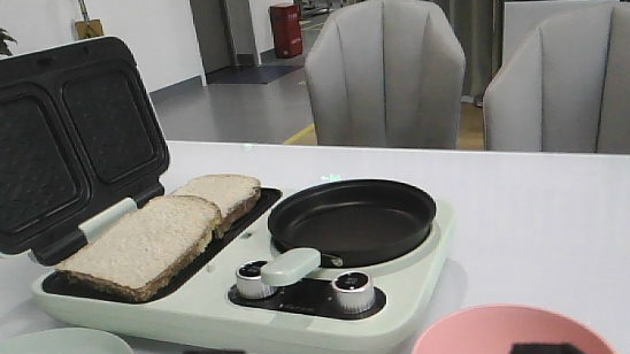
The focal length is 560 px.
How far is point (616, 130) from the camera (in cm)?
123.6
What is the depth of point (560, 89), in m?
1.257
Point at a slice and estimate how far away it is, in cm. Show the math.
Position in the image: (136, 258)
Endpoints: (94, 288), (210, 202)
Size in the image = sqrt((210 - 94)^2 + (288 - 202)^2) = 144 px
True size: about 13.2 cm
Depth = focal length * true size / size in the image = 560 * 13.2 / 144 = 51.3 cm
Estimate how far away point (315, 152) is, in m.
0.972
